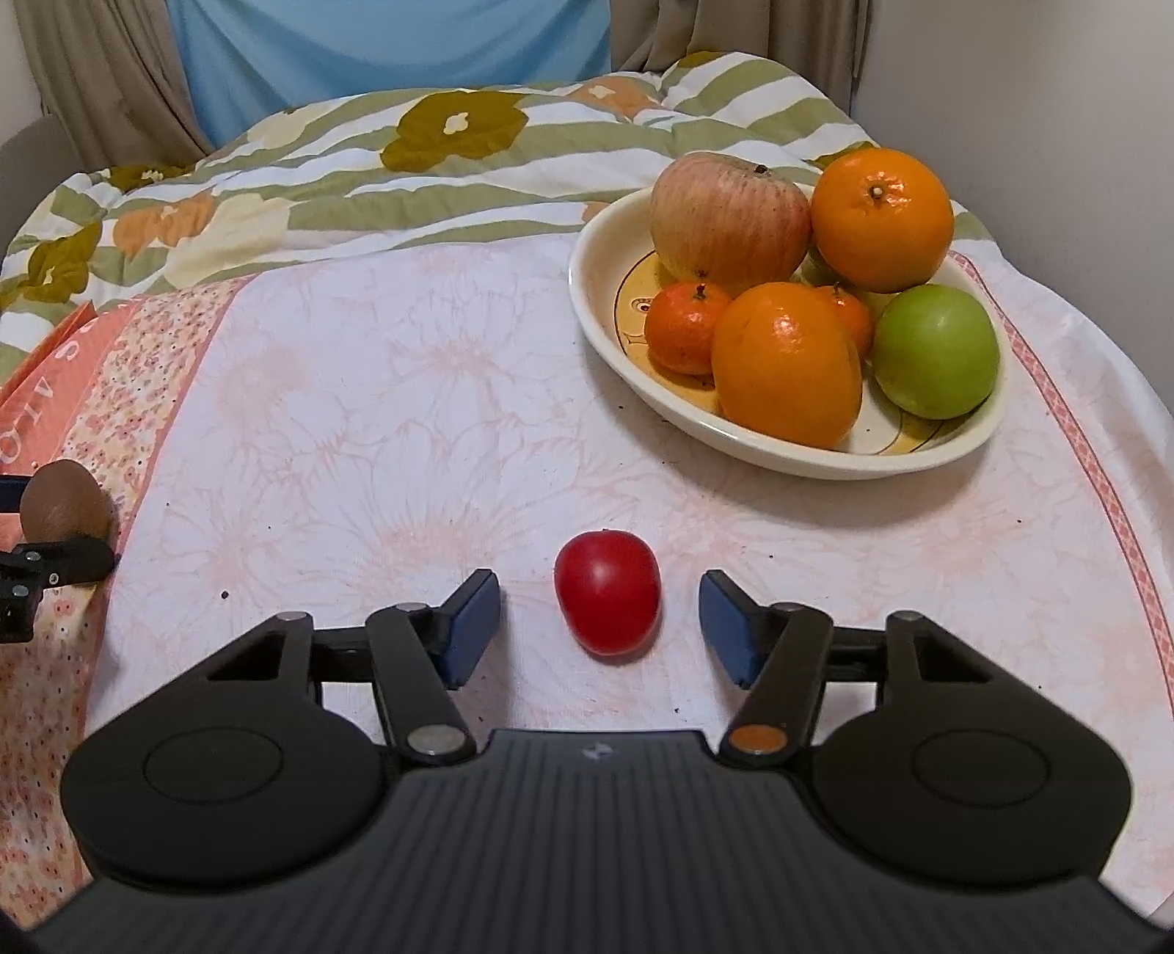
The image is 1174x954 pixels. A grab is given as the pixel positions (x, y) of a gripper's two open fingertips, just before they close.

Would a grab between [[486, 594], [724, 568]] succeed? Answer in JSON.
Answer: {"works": true}

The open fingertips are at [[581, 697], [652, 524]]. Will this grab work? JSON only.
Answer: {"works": true}

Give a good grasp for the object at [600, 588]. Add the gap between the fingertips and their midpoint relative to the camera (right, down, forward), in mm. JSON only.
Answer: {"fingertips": [[519, 602], [696, 603]], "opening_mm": 53, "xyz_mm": [4, 45, 158]}

